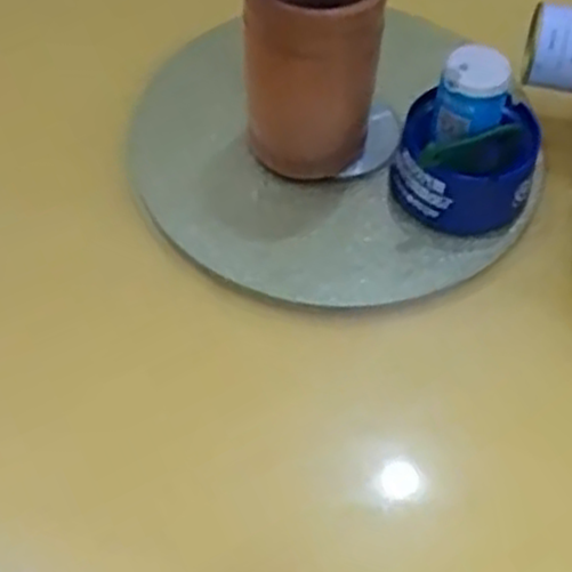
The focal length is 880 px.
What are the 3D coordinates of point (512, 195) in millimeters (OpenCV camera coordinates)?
(173, -69, 666)

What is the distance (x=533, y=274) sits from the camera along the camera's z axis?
2.212 ft

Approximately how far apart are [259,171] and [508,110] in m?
0.202

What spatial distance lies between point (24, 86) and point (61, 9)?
115 mm

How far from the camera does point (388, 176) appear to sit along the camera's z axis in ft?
2.373

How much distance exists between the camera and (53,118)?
3.944 ft

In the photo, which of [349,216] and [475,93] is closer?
[475,93]

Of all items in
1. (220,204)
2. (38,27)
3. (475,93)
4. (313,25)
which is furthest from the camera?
(38,27)

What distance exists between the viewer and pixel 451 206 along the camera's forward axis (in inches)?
26.13

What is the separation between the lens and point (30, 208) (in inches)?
50.15

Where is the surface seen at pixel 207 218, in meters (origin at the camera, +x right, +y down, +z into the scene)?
(-0.061, -0.053, 0.684)

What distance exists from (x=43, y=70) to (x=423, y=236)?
2.213 feet

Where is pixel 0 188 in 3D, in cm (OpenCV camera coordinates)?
(-40.3, -13.7, 125.3)

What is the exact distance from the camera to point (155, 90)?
0.796 metres

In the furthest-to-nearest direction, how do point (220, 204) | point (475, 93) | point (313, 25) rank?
point (220, 204)
point (475, 93)
point (313, 25)

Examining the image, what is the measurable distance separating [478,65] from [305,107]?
0.418ft

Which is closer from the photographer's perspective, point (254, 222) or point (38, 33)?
point (254, 222)

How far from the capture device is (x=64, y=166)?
1258mm

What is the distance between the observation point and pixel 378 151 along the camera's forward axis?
733 mm

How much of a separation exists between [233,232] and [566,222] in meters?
0.279

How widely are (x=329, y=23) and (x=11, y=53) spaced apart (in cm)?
68.0

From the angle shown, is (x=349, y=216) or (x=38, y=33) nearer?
(x=349, y=216)

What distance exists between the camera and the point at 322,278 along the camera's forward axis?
2.188 ft
